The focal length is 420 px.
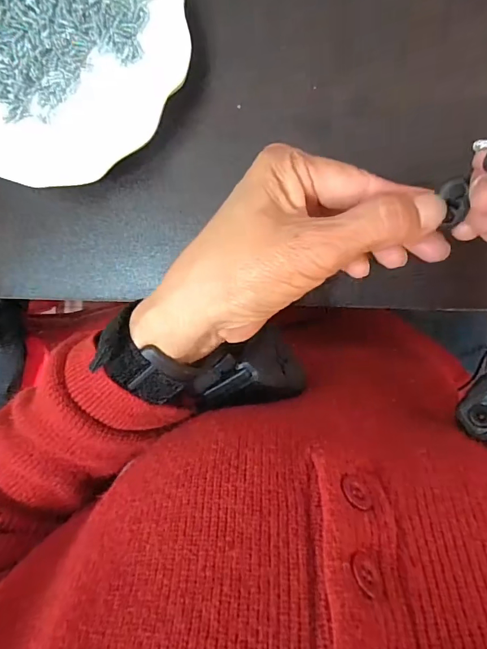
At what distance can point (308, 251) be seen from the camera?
16.1 centimetres

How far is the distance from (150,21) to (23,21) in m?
0.089

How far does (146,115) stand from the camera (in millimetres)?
261

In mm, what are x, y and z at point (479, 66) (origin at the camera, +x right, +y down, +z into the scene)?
(138, -152, 243)

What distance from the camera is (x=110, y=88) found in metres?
0.272

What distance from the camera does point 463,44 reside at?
0.792ft

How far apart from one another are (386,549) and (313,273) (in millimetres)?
98

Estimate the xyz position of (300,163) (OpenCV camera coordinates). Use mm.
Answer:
(24, -70, 178)

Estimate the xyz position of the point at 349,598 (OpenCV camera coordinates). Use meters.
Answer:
(0.031, 0.080, 0.128)

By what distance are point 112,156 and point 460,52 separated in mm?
219

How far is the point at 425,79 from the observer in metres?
0.248

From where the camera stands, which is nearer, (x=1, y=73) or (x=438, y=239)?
(x=438, y=239)

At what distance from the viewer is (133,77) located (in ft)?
0.875

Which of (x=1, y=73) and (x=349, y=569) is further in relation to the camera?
(x=1, y=73)

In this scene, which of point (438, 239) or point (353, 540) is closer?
point (353, 540)

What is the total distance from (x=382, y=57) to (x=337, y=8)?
41 mm

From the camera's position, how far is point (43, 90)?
280 mm

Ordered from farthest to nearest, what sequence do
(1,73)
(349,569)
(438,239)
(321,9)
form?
(1,73), (321,9), (438,239), (349,569)

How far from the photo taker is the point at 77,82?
278mm

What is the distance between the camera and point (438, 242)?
0.188 meters

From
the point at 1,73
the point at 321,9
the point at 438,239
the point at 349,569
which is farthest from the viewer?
the point at 1,73

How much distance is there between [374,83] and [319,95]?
33 mm

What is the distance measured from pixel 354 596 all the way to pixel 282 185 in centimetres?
14.7
